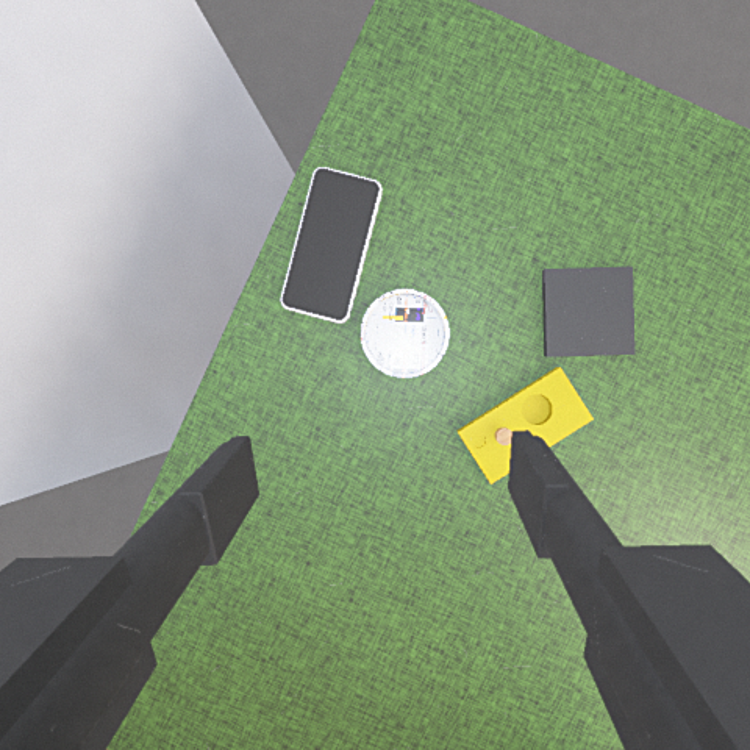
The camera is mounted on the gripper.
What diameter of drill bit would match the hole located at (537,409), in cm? 3.0
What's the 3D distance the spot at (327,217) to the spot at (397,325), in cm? 12.6
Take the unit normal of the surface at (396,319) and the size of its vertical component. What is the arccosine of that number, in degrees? 0
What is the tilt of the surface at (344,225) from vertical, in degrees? 90
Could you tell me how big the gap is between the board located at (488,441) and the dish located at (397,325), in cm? 6.7
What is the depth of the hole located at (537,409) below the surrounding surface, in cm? 0.8
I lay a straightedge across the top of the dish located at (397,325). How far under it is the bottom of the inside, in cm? 1.3
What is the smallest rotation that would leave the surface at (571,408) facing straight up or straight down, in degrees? 0
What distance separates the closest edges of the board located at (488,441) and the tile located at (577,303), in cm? 1.0
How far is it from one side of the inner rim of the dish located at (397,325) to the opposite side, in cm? 7.8
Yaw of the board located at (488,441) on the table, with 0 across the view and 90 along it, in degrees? 33
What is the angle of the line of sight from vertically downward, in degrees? 5
